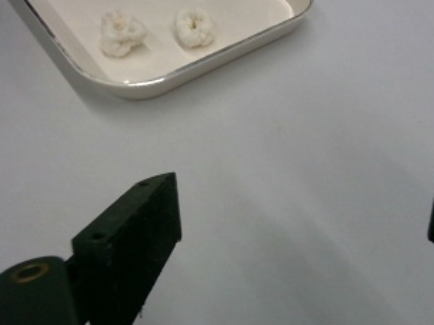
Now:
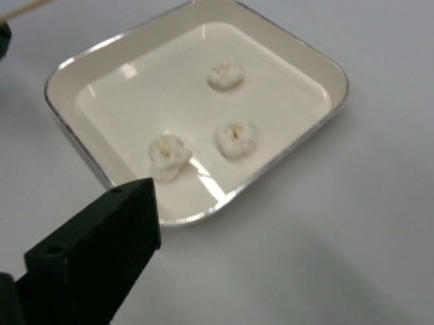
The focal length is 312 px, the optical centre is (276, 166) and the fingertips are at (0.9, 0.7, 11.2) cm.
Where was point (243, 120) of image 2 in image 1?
[204, 11]
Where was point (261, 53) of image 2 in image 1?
out of view
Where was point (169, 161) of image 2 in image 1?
[121, 34]
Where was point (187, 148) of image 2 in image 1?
[142, 26]
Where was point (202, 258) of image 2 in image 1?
[142, 129]
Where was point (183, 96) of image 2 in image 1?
out of view
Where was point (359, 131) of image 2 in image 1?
[315, 47]
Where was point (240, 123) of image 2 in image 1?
[201, 14]
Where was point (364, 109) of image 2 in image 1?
[325, 28]
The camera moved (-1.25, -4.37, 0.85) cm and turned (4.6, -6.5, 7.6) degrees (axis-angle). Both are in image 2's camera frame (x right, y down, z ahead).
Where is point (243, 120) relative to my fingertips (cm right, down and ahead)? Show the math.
Same point in image 1: (204, 11)
Lens distortion: small
With the camera's turn undone = (204, 11) rotated by (-4.6, 6.5, -7.6) degrees = (225, 52)
Shift in y = 52 - 120 = -68 px
Pixels from centre = 52 - 166 = -114 px
Depth = (focal length * move down - pixels from centre * move ahead) / shift = (312 * (-4.37) - (-114) * 0.85) / (-68) = (-1363.44 - (-96.9)) / (-68) = -1266.54 / (-68) = 18.6 cm
Right of the camera = (x - centre x) * depth / focal length = (243 - 276) * 18.6 / 312 = -2.0 cm
Down from the camera = (y - centre y) * depth / focal length = (120 - 166) * 18.6 / 312 = -2.7 cm
From the fingertips = (right, down, depth) - fingertips = (-2.0, -2.7, 18.6) - (0.9, 0.7, 11.2) = (-2.9, -3.4, 7.4) cm
Between the fingers? no
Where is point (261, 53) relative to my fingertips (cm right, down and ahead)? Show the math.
Same point in image 1: out of view, so can't triangulate
Estimated depth: about 23.2 cm
Right of the camera = (x - centre x) * depth / focal length = (261 - 276) * 23.2 / 312 = -1.1 cm
Down from the camera = (y - centre y) * depth / focal length = (53 - 166) * 23.2 / 312 = -8.4 cm
From the fingertips = (right, down, depth) - fingertips = (-1.1, -8.4, 23.2) - (0.9, 0.7, 11.2) = (-2.0, -9.1, 12.0) cm
Between the fingers? no
